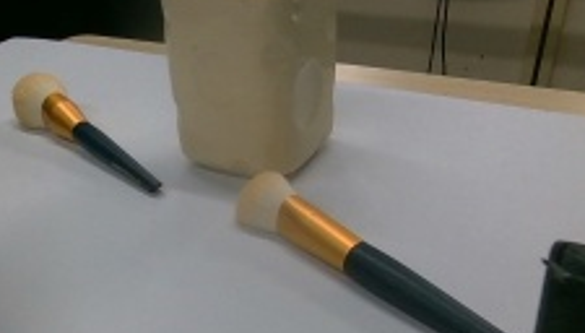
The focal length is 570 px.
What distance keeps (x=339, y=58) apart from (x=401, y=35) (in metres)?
0.192

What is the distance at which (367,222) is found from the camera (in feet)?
0.985

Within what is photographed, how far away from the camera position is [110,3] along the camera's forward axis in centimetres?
133.6

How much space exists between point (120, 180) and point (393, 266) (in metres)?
0.185

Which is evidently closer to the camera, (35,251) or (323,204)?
(35,251)

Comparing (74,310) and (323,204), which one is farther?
(323,204)

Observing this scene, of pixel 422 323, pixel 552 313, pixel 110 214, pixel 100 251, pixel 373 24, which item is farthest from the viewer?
pixel 373 24

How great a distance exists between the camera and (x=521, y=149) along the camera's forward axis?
0.369 m

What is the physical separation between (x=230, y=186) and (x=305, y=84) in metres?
0.073

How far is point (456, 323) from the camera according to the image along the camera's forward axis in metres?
0.221

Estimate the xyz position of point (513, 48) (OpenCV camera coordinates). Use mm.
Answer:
(524, -280, 1489)

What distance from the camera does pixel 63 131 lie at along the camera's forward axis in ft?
1.270

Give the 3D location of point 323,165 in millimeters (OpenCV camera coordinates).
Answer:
(18, 0, 358)

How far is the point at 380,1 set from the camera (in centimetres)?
156.9

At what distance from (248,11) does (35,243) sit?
165 millimetres

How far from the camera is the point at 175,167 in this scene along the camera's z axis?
1.183 feet

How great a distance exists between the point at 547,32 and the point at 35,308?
56.92 inches

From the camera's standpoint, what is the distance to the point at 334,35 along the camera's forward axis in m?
0.343

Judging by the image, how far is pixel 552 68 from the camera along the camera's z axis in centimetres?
148.0

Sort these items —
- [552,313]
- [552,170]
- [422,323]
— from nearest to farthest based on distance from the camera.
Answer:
[552,313], [422,323], [552,170]

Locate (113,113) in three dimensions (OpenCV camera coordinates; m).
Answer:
(-0.145, -0.043, 0.446)

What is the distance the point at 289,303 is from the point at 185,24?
0.160 meters

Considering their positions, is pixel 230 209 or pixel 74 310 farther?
pixel 230 209
